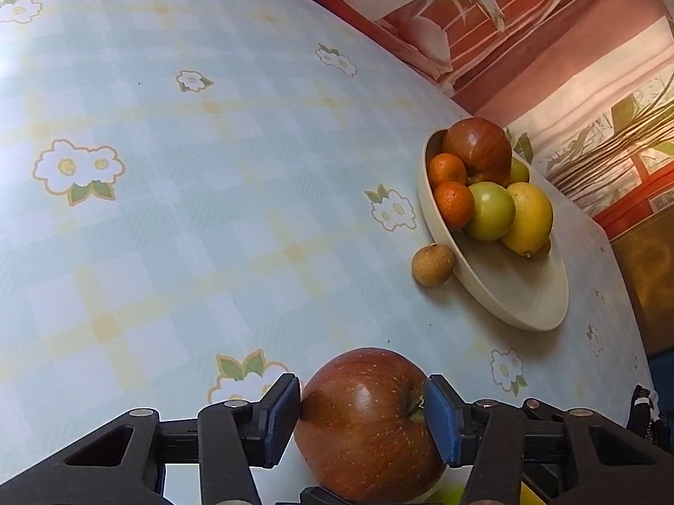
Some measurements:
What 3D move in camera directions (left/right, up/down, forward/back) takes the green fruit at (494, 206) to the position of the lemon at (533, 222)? right: 4.3cm, down: 0.7cm, forward: 2.7cm
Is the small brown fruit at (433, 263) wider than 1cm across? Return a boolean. true
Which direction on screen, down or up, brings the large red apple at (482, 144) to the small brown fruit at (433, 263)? down
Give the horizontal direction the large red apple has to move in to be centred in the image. left
